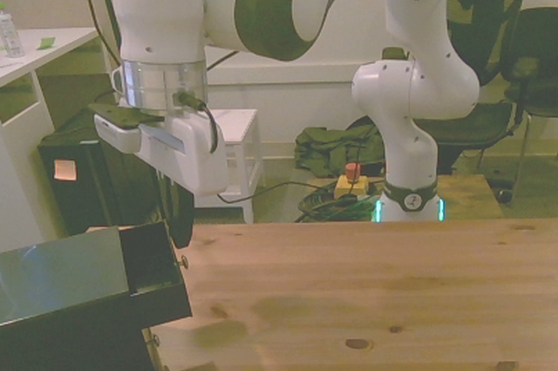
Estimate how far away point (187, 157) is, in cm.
54.8
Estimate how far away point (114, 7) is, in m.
0.52
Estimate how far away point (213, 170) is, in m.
0.55
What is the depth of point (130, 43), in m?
0.53
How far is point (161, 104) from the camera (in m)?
0.55
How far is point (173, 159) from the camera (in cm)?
57.7
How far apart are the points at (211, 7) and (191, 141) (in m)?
0.15
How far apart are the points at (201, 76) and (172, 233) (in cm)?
19.4
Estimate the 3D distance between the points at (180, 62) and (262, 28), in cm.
9.5
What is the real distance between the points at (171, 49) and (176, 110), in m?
0.06
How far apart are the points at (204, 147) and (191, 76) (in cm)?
8.1
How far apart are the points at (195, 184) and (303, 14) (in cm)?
20.3
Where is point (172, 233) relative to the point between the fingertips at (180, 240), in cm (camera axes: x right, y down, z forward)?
-0.6, -0.8, -1.4
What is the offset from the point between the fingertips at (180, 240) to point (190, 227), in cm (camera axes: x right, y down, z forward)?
1.6, -1.5, -1.3
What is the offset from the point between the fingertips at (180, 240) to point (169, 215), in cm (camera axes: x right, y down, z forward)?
-0.7, -2.9, -2.3
